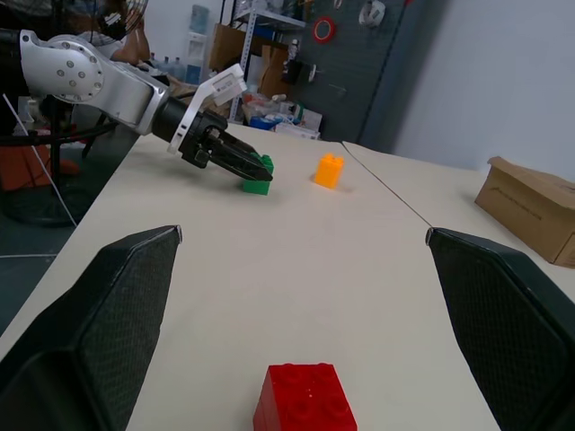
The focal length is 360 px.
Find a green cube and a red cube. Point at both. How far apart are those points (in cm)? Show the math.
Green cube: at (258, 188), depth ≈ 42.1 cm
Red cube: at (302, 399), depth ≈ 14.4 cm
Offset across the image ≈ 11.2 cm
Depth offset = 42.1 − 14.4 = 27.7 cm
Total distance = √(offset across the image² + depth offset²) = √(11.2² + 27.7²) = 29.9 cm
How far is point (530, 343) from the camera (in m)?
0.062
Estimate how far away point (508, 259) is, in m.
0.071
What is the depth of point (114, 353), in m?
0.062
